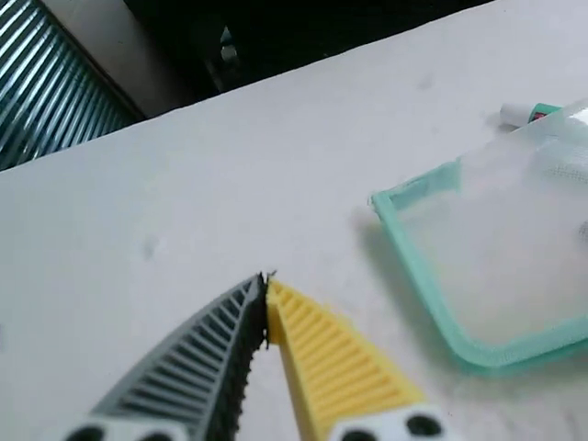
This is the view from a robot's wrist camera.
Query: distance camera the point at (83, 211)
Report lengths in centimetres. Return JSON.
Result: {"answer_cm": 45}
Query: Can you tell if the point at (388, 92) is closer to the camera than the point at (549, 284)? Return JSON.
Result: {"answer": false}
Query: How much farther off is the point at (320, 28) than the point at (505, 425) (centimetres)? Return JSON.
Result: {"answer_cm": 60}
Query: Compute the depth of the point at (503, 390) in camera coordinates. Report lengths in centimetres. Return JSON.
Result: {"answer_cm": 20}
